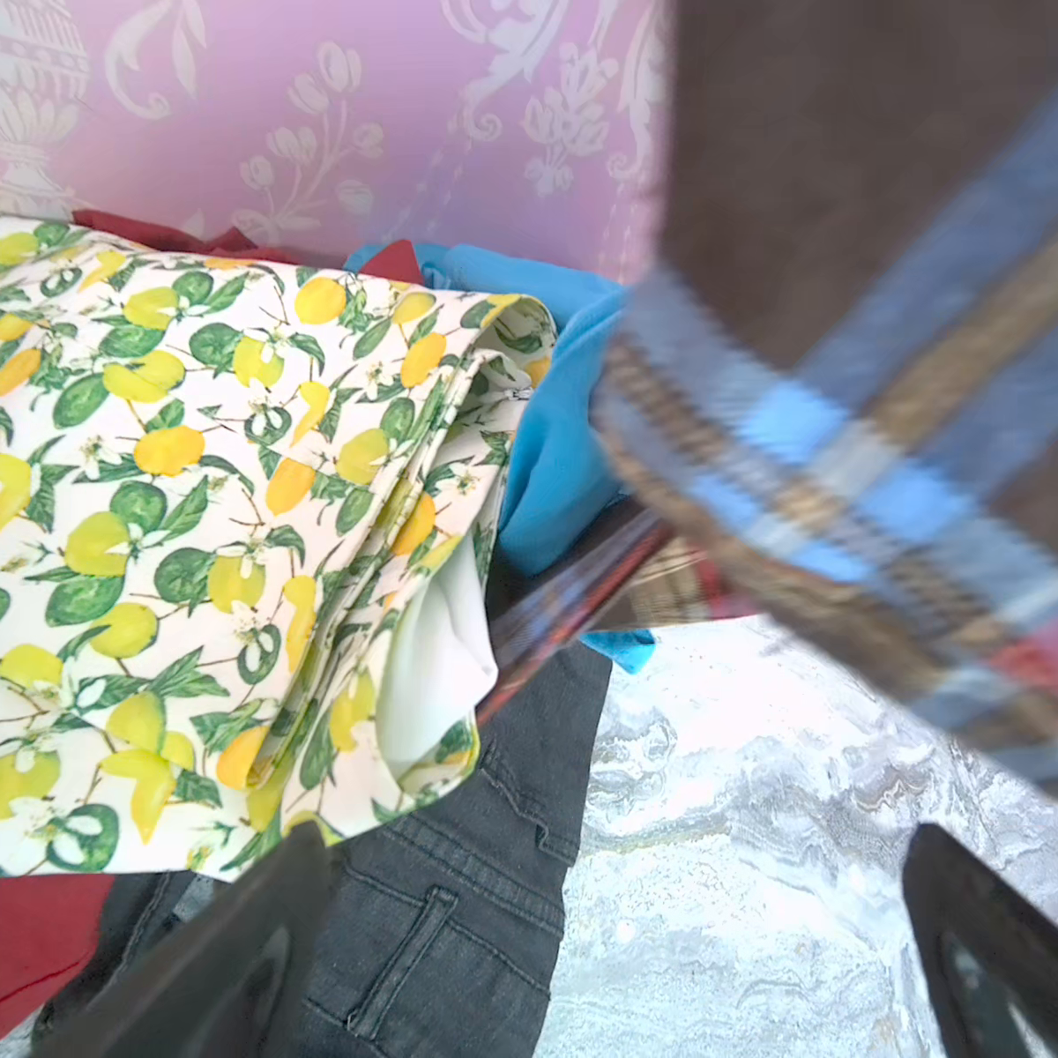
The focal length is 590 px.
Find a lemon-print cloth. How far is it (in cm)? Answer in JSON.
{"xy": [137, 475], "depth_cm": 22.4}
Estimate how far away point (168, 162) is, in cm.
34.0
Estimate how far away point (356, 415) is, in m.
0.240
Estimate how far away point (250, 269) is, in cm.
26.4
